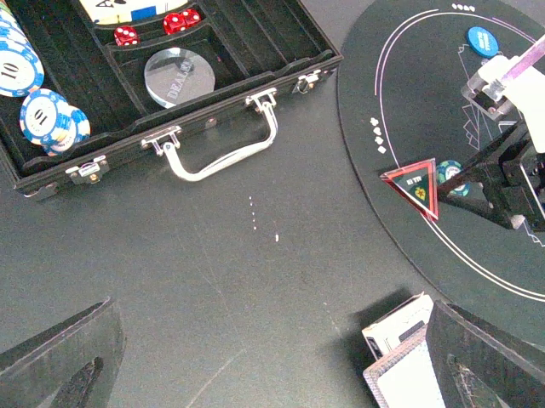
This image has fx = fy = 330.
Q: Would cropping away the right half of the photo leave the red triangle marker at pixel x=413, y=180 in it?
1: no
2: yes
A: 1
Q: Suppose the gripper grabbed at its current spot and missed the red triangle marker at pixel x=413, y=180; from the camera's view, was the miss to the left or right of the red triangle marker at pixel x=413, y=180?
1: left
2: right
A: 1
